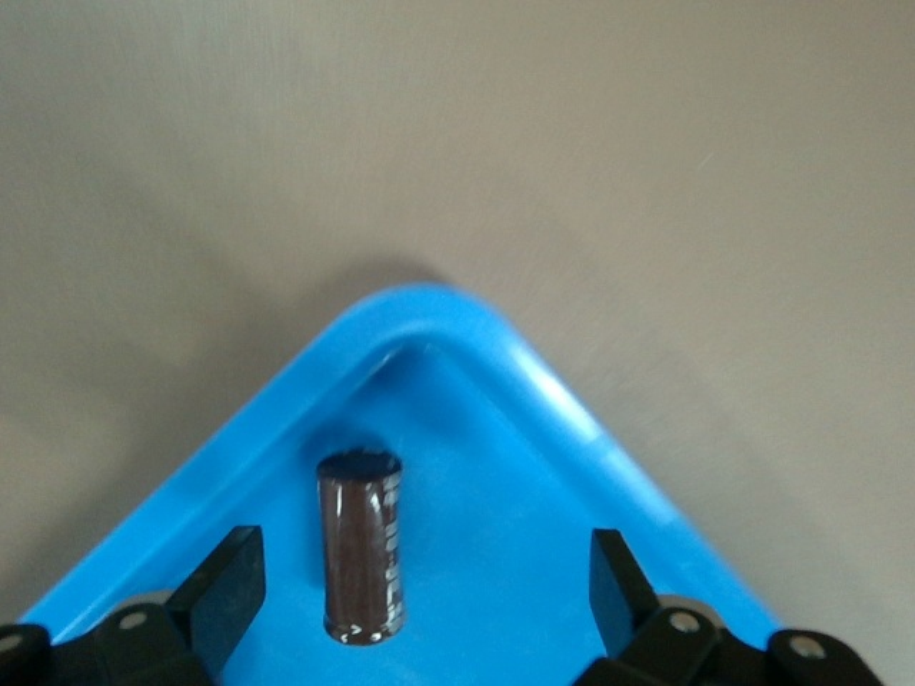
1. how far to the tray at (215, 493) from gripper tips in each direction
In centimetres, please. Count right and up and forward as positive.
-6.5, 1.8, 0.6
2. If the hand keeps moving straight where it points, how far until the fingertips are level with the dark brown electrolytic capacitor, in centimetres?
2.3
3. Relative to where the hand is now, is the dark brown electrolytic capacitor left or right?
left
